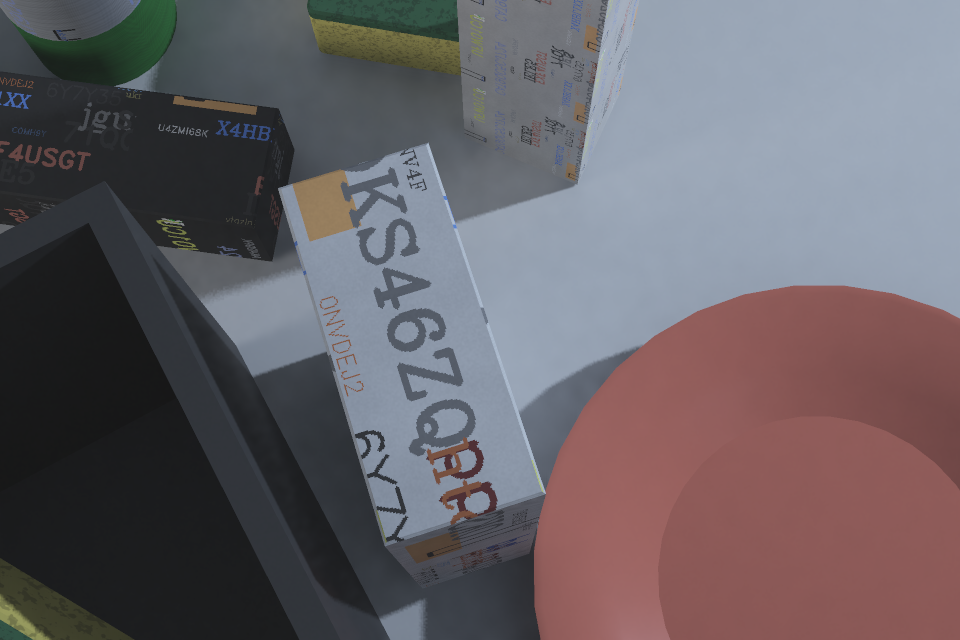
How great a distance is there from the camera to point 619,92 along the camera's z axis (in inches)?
20.08

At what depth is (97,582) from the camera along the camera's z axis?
463mm

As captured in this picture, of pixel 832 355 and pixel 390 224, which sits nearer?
pixel 390 224

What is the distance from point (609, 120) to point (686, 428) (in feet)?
0.419

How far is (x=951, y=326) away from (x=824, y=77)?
11.5 cm

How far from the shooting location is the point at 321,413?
1.580 ft

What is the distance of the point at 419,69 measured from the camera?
51.8 centimetres

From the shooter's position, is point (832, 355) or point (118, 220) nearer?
point (118, 220)

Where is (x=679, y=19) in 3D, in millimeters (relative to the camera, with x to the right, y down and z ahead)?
(81, -121, 522)

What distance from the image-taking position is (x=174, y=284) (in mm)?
364

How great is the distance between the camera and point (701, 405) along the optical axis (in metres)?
0.470

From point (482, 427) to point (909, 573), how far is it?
221 millimetres

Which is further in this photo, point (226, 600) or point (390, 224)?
point (226, 600)

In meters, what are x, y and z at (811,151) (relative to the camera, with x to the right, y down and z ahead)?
(0.130, -0.066, 0.506)

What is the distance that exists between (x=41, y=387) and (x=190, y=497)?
87mm

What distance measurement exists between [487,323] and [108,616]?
220mm

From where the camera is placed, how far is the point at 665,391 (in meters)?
0.466

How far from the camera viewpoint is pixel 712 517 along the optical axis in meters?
0.466

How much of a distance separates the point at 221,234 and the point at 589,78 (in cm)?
14.9

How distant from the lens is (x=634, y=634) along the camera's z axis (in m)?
0.451

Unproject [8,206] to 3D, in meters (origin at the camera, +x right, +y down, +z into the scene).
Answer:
(-0.174, -0.042, 0.478)
